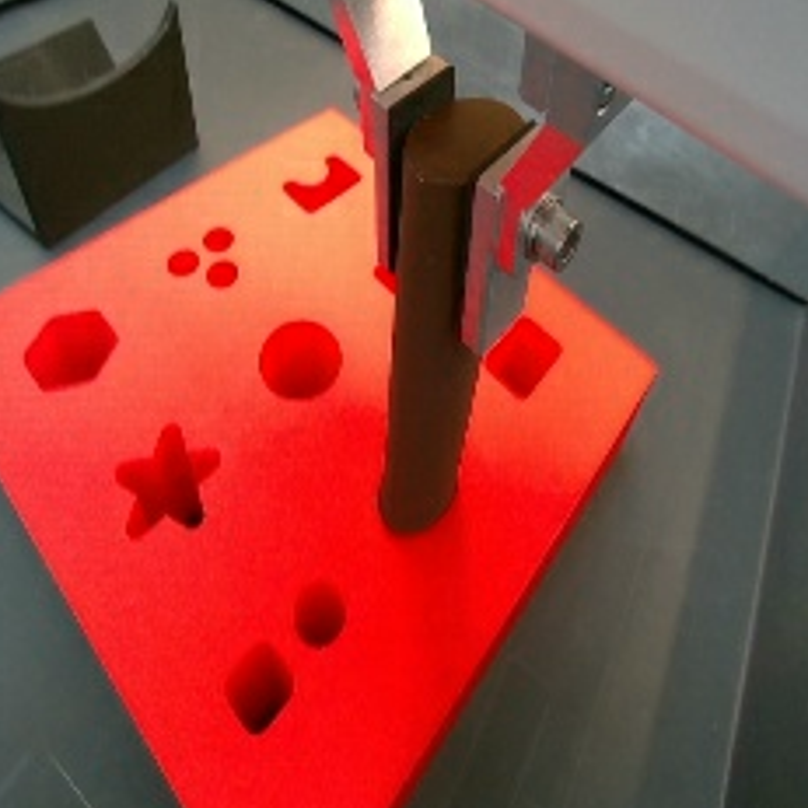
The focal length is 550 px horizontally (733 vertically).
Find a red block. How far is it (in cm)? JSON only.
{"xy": [288, 659], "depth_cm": 17.7}
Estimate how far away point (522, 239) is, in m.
0.116
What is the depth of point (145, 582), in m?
0.183
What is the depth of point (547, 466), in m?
0.225
